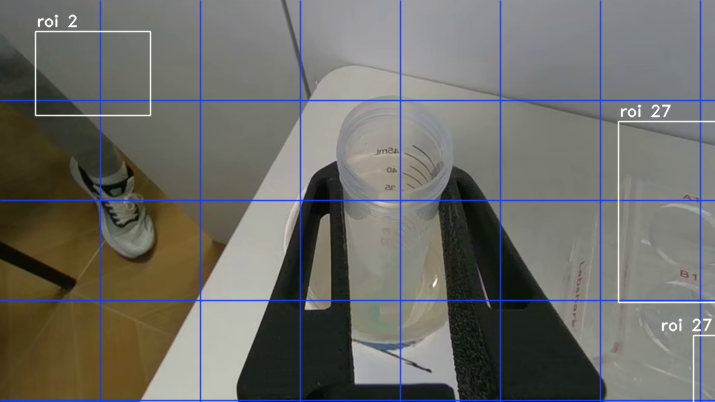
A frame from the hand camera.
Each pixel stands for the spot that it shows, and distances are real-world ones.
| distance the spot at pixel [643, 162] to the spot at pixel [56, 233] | 53.7 inches. |
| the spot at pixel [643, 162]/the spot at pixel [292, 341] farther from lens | The spot at pixel [643, 162]. |
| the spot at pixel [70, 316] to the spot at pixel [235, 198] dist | 25.4 inches. |
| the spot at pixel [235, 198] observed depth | 30.0 inches. |
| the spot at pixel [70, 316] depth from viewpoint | 41.6 inches. |
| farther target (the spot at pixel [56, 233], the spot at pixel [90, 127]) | The spot at pixel [56, 233]. |
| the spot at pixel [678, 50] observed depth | 9.3 inches. |
